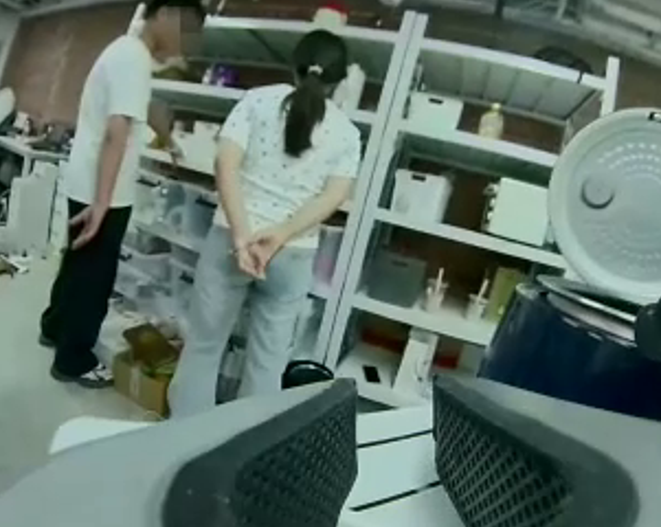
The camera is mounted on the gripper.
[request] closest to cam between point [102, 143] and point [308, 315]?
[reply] point [102, 143]
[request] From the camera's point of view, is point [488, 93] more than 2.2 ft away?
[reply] Yes
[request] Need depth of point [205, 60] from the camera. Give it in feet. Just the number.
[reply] 7.5
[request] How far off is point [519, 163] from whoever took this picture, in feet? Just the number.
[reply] 4.3
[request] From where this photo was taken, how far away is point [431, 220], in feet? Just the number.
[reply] 4.9
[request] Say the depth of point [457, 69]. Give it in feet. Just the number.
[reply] 4.6
